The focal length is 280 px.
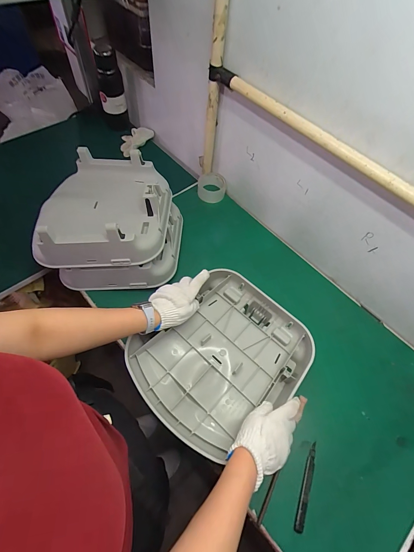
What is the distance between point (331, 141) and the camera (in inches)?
22.43

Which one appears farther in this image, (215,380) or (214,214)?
(214,214)

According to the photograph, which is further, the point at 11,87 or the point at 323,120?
the point at 11,87

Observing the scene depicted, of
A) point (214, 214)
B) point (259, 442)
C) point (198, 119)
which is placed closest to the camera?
point (259, 442)

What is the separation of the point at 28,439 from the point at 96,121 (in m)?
1.12

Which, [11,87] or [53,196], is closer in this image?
[53,196]

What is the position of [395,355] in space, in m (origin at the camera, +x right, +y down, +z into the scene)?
(0.472, 0.198, 0.707)

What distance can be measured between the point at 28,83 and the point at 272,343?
1.57 m

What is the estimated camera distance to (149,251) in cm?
62.9

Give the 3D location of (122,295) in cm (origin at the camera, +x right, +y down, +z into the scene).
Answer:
(-22.2, 5.1, 74.0)

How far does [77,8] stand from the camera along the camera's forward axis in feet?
2.56

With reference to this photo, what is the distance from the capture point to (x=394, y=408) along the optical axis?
64.1cm

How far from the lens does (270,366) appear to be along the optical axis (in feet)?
1.97

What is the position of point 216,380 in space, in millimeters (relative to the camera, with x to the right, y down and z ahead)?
(20, 213, 576)

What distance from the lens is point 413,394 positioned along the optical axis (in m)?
0.66

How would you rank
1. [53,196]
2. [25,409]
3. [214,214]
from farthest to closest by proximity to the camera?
[214,214] → [53,196] → [25,409]

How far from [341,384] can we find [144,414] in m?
0.89

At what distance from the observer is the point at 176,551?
0.33 meters

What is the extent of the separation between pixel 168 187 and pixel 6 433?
2.139 ft

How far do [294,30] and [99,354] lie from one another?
1349 mm

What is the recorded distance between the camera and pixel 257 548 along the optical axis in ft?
3.67

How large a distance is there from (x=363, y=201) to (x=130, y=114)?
33.86 inches

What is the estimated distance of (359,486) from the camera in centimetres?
56.2
